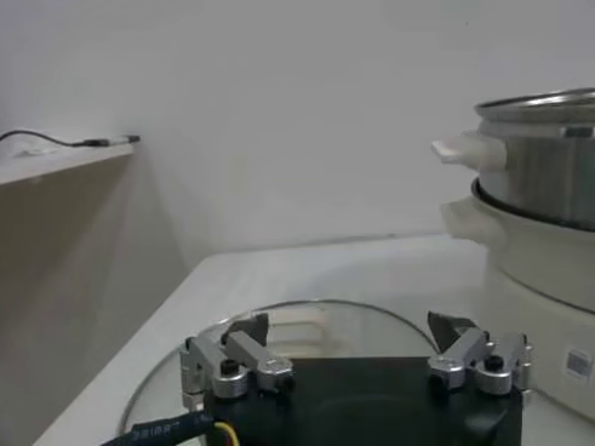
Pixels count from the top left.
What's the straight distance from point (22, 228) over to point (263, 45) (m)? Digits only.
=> 0.550
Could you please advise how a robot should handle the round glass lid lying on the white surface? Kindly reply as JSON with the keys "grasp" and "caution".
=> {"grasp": "Grip the pale handle in the middle and lift straight up", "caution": "Move slowly and avoid knocking the glass against the pots nearby"}
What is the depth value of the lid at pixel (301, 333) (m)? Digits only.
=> 0.339
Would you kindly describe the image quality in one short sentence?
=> The image is rather dim and slightly soft, with muted colours.
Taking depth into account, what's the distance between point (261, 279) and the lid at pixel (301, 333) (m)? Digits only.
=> 0.259
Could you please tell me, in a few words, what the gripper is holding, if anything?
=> Nothing, as far as visible
